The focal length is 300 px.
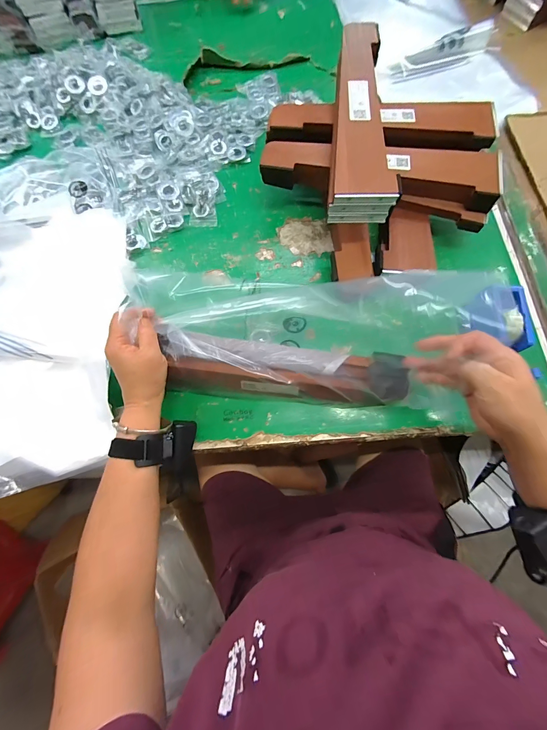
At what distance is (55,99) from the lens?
23.86 inches

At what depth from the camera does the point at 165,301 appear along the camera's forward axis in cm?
37.9

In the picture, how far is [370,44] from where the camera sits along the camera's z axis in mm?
457

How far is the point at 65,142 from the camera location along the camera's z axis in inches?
23.31

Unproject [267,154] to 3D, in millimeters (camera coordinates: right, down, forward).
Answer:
(-9, -323, 460)

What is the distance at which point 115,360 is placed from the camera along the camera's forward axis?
1.151 feet

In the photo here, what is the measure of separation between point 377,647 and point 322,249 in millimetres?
498

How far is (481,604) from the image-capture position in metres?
0.237

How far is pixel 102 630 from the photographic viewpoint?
10.14 inches

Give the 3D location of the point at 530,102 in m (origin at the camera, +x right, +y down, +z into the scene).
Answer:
(0.482, -0.493, 0.560)

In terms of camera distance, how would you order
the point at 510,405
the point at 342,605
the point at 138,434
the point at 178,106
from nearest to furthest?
the point at 342,605 → the point at 510,405 → the point at 138,434 → the point at 178,106

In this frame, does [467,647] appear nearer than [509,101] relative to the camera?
Yes

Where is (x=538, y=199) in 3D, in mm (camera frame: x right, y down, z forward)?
(461, -288, 519)

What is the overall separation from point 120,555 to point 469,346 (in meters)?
0.415

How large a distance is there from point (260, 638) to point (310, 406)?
0.867 ft

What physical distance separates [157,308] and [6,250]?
1.122ft

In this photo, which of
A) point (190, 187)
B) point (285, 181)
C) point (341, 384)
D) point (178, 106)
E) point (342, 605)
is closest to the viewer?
point (342, 605)

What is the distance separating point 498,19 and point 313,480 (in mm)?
1227

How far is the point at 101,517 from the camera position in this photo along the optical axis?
31.0cm

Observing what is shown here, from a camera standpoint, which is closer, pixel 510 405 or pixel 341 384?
pixel 510 405

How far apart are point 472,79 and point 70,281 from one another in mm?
876

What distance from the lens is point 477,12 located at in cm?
69.5

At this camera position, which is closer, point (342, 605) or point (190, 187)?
point (342, 605)
